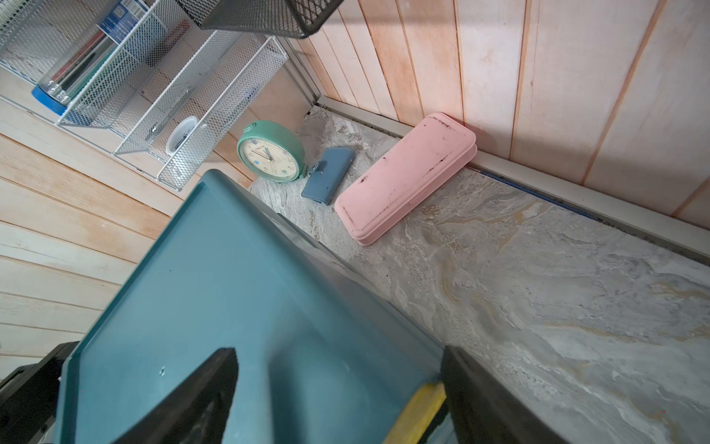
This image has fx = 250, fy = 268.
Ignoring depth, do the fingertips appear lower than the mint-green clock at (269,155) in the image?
Yes.

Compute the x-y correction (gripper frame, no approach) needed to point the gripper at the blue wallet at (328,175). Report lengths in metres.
It's 0.028 metres to the left and 0.051 metres down in the gripper's frame.

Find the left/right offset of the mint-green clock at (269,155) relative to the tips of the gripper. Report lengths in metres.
Best guess: 0.141 metres to the left.

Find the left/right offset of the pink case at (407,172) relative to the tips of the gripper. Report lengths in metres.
Best guess: 0.091 metres to the right.

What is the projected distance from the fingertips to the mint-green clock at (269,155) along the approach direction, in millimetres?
Close to 411 millimetres.

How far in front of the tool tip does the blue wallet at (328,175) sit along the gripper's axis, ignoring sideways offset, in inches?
Approx. 15.2 inches.

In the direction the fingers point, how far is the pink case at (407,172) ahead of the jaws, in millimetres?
279 millimetres.

